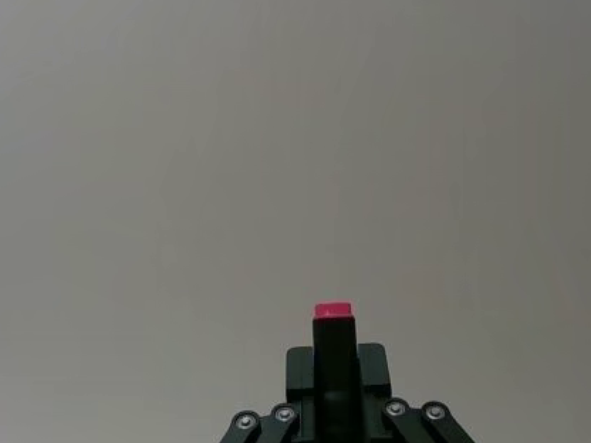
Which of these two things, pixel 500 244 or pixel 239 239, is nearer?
pixel 500 244

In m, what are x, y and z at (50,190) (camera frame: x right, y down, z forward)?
(-0.169, -0.021, 0.393)

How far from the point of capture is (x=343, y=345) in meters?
0.151

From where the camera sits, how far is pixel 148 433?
17.92 inches

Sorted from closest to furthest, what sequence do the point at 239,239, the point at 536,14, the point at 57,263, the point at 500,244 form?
1. the point at 536,14
2. the point at 500,244
3. the point at 239,239
4. the point at 57,263

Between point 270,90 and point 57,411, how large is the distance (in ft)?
1.075

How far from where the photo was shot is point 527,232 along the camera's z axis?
0.320 metres

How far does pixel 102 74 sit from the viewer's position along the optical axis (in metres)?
0.350

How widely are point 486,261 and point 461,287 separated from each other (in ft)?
0.077

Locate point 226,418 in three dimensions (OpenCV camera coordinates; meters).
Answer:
(-0.051, 0.148, 0.430)

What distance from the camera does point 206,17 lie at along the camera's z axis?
32.0cm

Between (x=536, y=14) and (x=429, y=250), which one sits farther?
(x=429, y=250)

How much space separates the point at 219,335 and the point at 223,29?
8.26 inches

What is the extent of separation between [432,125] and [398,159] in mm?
28

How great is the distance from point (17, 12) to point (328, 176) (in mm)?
219

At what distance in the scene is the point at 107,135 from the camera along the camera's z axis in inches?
14.38

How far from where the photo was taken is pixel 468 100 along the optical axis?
300mm

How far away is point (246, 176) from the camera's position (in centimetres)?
35.2

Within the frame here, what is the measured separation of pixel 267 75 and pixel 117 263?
17.6cm

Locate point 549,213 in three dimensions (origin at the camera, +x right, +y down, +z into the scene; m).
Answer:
(0.145, -0.004, 0.312)

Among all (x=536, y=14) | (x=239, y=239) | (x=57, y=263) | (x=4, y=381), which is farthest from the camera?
(x=4, y=381)

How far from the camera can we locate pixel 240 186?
355 mm

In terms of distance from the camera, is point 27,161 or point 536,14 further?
point 27,161
